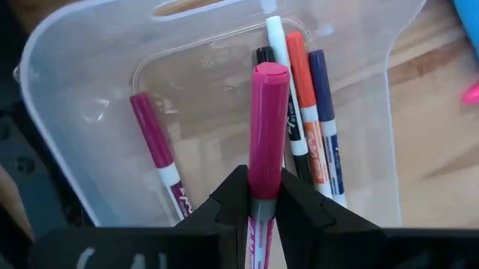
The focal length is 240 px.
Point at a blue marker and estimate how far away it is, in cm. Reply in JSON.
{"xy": [316, 55], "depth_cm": 15.2}
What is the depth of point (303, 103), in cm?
15.8
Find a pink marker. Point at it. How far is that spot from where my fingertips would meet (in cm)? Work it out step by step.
Where the fingertips would meet: pixel (263, 179), depth ≈ 11.0 cm
Pink marker: pixel (270, 90), depth ≈ 6.8 cm
Ahead = object depth − fingertip depth = 6.8 − 11.0 = -4.2 cm
Right of the fingertips ≈ -0.2 cm
Down from the fingertips ≈ -3.2 cm
Total distance = √(ahead² + right² + down²) = √((-4.2)² + (-0.2)² + (-3.2)²) = 5.3 cm
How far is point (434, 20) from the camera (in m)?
0.172
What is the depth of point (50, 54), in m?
0.137
